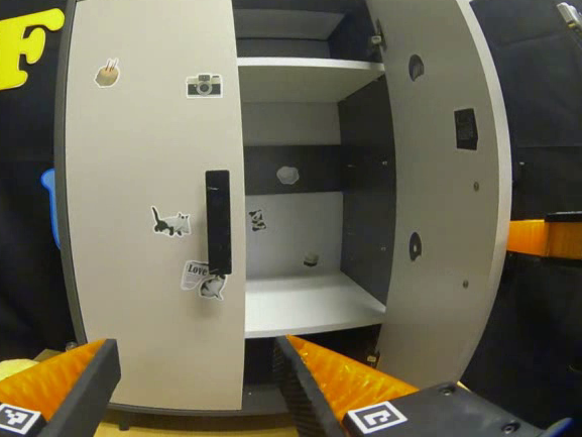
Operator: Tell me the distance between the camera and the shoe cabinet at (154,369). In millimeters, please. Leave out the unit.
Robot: 454
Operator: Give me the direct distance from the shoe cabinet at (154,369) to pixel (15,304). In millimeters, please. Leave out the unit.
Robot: 657
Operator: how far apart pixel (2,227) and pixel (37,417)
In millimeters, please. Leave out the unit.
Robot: 954
